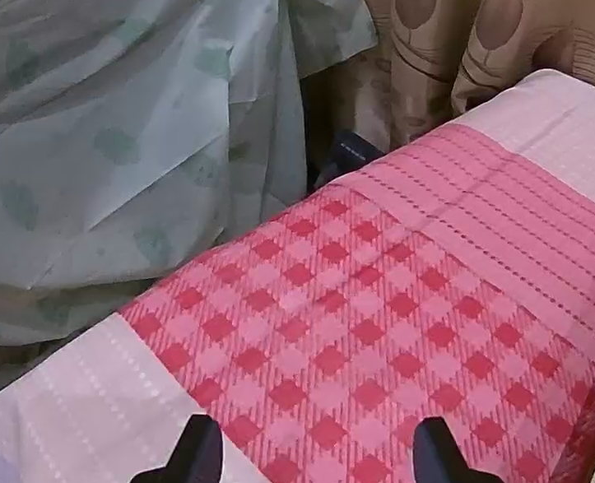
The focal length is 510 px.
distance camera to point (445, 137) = 37.2 cm
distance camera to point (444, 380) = 22.3 cm
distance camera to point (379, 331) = 24.4 cm
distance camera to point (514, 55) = 46.8 cm
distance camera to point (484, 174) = 33.8 cm
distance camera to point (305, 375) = 22.6 cm
